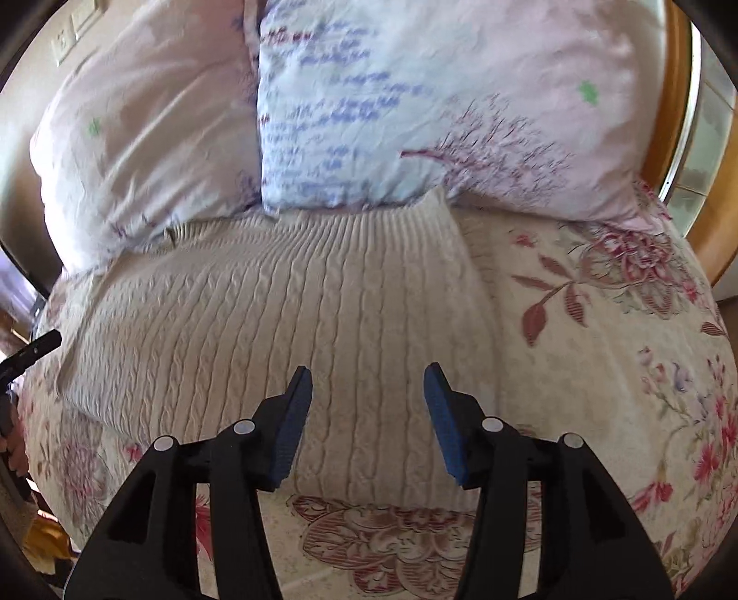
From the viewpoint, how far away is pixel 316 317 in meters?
0.18

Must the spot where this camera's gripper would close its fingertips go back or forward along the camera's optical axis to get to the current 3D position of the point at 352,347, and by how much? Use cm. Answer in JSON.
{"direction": "forward", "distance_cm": 4.0}

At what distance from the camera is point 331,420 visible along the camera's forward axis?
0.15 metres

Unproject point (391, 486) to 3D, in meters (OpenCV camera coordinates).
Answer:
(0.013, 0.100, 0.128)

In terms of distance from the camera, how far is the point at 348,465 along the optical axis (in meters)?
0.14

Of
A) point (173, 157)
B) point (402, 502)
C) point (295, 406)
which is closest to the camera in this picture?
point (295, 406)

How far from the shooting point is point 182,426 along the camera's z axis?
14.4cm

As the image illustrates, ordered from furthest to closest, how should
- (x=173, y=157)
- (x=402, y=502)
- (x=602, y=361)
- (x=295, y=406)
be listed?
(x=173, y=157) > (x=602, y=361) > (x=402, y=502) > (x=295, y=406)

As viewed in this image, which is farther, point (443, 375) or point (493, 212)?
point (493, 212)

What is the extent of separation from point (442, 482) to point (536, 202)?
0.22 metres

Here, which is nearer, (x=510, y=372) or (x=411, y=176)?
(x=510, y=372)

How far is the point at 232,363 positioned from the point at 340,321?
0.08 metres

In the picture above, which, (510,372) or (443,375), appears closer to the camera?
(443,375)

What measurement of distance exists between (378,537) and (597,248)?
28.6 cm

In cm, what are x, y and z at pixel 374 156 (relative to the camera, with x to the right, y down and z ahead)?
(0.5, -11.4, 20.5)

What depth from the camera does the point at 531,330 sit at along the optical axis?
0.17m

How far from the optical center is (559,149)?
0.528ft

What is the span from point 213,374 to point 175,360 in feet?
0.12

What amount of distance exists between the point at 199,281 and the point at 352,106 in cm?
19.0

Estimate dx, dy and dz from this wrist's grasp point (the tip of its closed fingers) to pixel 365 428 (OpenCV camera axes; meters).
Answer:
(-0.002, 0.036, 0.019)

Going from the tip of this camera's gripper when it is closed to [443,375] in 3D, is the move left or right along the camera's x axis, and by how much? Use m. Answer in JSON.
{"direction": "right", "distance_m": 0.027}

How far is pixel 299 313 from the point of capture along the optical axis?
0.18 m

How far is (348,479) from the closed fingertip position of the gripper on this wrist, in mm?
63

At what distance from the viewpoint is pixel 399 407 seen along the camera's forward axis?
0.15 m

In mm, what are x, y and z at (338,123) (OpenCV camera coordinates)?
(-23, -141, 195)

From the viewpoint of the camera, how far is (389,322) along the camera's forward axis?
0.17 metres

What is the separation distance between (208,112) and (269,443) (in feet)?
0.99
